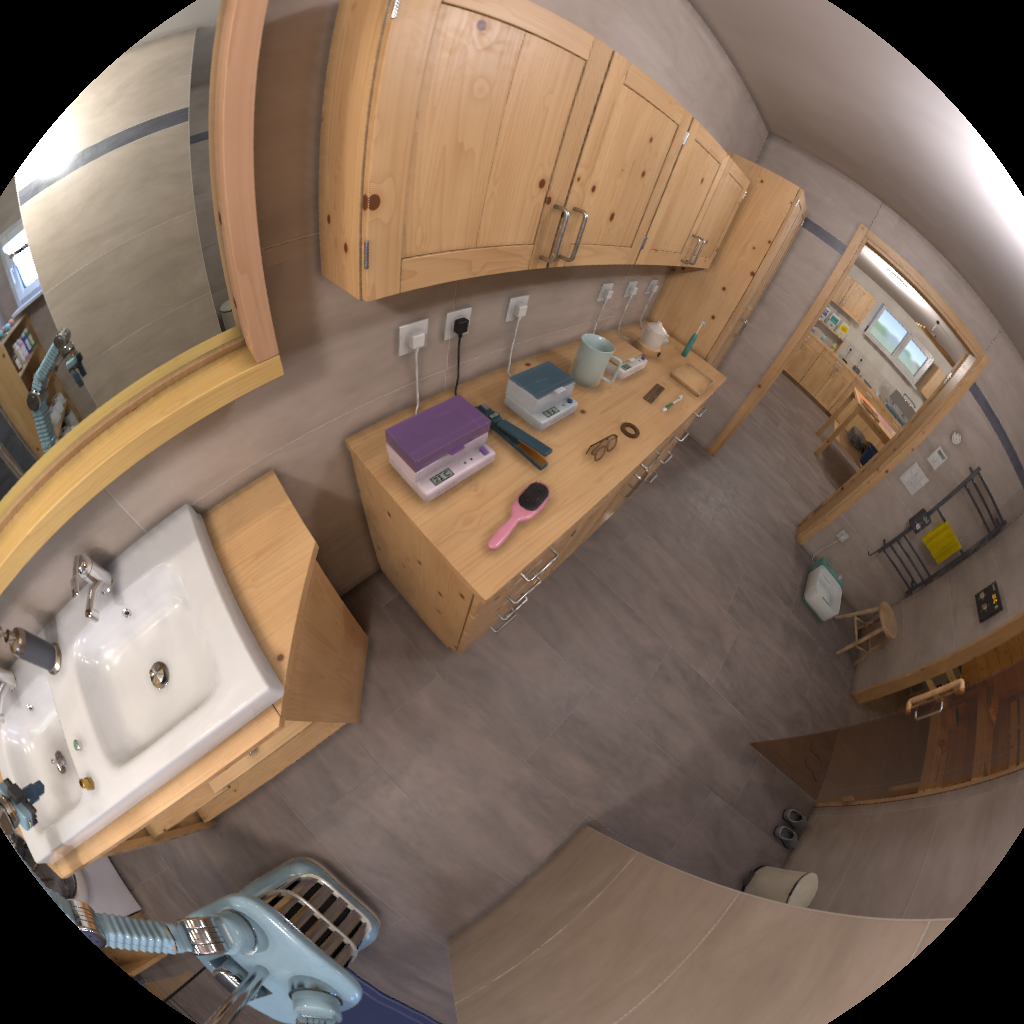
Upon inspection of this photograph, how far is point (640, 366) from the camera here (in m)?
1.332

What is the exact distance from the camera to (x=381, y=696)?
127.0 centimetres

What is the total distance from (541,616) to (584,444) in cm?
88.9

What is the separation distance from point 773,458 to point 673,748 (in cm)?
282.4

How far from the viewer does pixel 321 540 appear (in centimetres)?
108.9

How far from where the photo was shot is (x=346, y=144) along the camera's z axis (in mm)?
268

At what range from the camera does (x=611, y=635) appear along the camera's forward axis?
1.615 meters

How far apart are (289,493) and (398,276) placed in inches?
25.56

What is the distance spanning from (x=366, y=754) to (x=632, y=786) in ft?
3.734

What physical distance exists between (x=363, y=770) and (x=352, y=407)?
131.1 cm

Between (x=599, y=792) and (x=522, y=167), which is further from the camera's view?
(x=599, y=792)

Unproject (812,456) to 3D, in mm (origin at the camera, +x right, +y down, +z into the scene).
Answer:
(3476, -642, 3151)

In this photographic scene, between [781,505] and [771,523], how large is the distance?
0.336 meters

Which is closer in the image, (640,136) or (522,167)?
(522,167)

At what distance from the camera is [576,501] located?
90.8cm

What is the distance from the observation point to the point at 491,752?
123.3 centimetres

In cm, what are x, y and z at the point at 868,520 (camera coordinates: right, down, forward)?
(260.2, 6.2, 173.3)

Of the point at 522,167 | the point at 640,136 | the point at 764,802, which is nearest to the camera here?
the point at 522,167

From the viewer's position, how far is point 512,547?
0.800m

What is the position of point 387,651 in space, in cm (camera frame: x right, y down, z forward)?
(-52.0, 58.3, 137.8)

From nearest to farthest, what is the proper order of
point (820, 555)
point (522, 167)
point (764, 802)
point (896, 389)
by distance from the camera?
point (522, 167), point (764, 802), point (820, 555), point (896, 389)

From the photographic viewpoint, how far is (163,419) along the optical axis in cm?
34.6

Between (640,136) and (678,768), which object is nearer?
(640,136)
